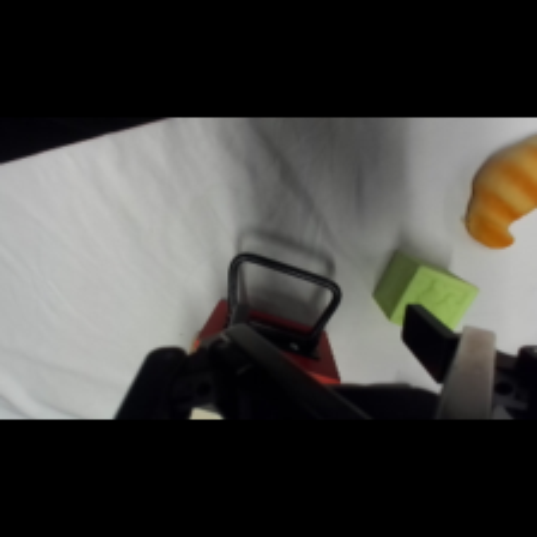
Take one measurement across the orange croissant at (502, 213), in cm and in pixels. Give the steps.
Actual size ≈ 8.3 cm
Endpoints: (502, 152), (502, 248)
Size in pixels = 248 - 152 = 96 px
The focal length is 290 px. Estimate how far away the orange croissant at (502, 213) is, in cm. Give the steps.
Distance = focal length · actual size / size in pixels = 290 · 8.3 / 96 = 25.1 cm
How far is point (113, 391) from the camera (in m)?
0.356
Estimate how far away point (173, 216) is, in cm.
29.1
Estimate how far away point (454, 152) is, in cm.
25.7
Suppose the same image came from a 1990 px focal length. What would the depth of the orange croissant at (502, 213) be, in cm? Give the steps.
Distance = focal length · actual size / size in pixels = 1990 · 8.3 / 96 = 172.1 cm
